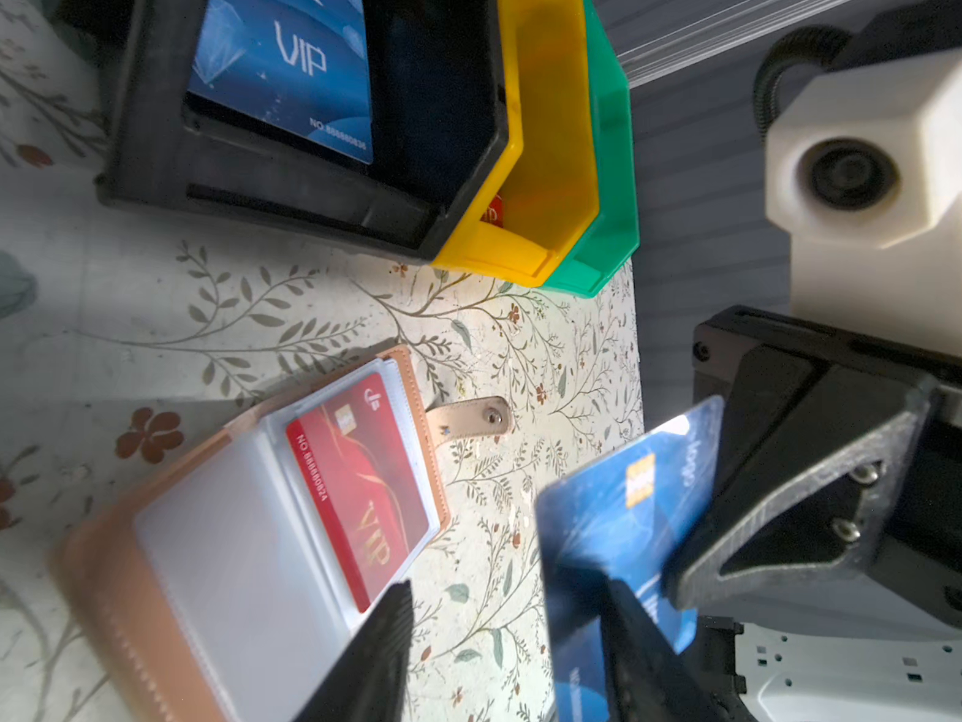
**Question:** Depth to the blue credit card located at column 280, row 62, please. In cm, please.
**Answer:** Roughly 14.8 cm.

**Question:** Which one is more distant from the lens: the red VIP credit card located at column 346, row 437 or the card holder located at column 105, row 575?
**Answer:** The red VIP credit card is further away.

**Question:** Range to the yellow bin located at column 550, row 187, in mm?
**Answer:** It's roughly 271 mm from the lens.

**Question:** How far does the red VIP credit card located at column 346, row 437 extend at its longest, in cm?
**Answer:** I'd put the red VIP credit card located at column 346, row 437 at 8.4 cm.

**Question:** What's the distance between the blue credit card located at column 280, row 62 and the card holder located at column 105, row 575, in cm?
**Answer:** Approximately 16.4 cm.

